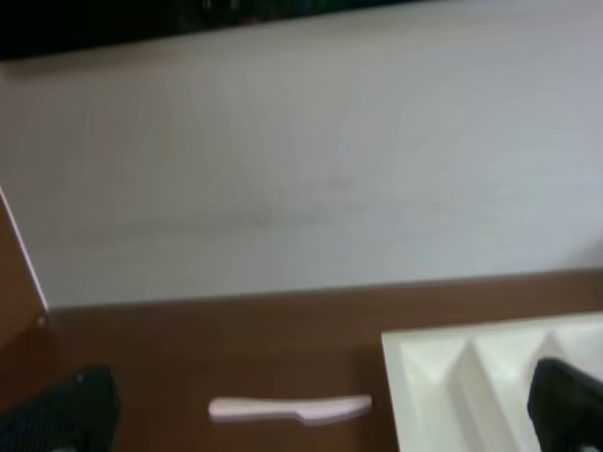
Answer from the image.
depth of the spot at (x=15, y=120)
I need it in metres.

around 0.66 m

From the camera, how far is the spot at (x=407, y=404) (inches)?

around 15 in

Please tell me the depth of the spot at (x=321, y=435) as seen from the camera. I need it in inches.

around 17 in

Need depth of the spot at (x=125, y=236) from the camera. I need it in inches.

around 28 in

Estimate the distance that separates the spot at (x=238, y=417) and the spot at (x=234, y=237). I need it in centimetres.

around 29 cm

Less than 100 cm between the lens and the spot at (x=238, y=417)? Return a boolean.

true

